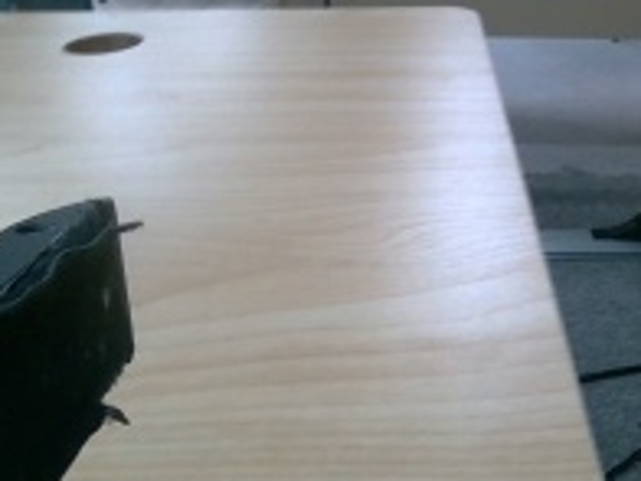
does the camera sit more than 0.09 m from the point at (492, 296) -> yes
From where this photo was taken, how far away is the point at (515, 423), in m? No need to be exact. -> Its depth is about 0.17 m.
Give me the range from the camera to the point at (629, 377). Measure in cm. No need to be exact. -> It's about 107 cm away.
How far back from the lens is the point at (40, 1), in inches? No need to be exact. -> Around 74 in.
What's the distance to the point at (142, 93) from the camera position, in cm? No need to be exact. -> Estimated at 39 cm.
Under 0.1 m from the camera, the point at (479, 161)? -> no
